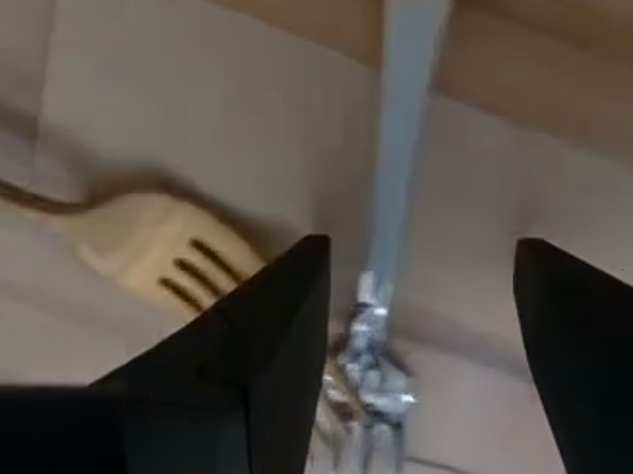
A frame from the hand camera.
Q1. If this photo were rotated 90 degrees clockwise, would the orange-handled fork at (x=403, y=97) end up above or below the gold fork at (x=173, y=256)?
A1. below

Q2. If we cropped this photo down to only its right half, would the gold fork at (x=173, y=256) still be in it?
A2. no

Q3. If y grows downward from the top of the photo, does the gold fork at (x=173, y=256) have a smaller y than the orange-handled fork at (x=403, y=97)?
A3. no

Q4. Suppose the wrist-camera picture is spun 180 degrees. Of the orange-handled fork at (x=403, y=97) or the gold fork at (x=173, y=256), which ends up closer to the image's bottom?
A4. the orange-handled fork

